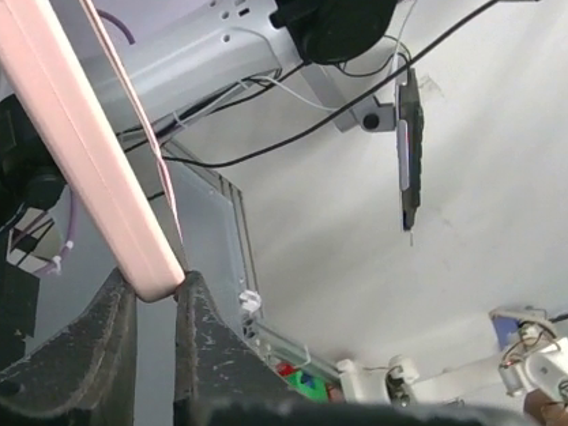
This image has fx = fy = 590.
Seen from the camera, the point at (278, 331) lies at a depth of 0.940 m.
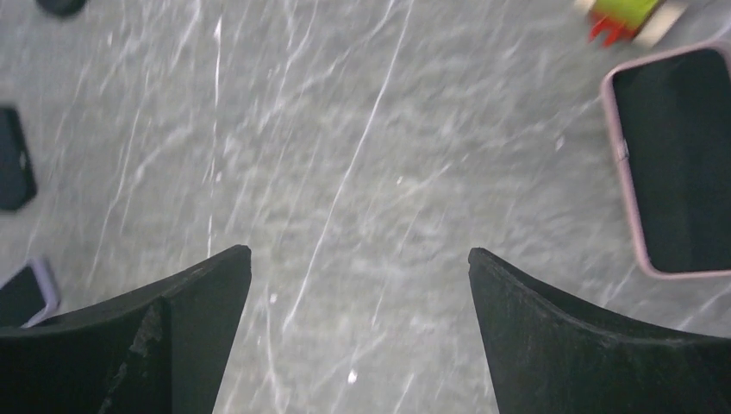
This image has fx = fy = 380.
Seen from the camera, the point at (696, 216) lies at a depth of 0.244 m.
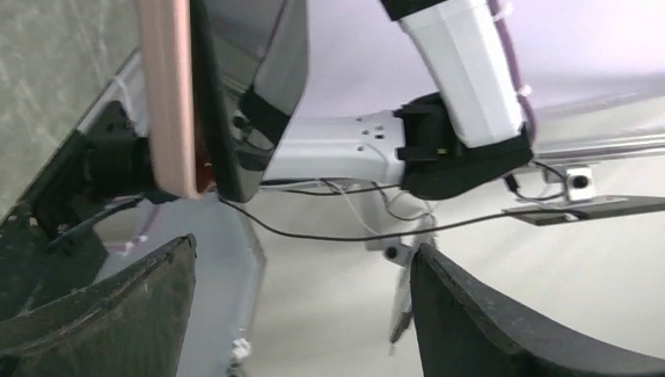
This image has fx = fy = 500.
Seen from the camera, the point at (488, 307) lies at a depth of 0.094 m.
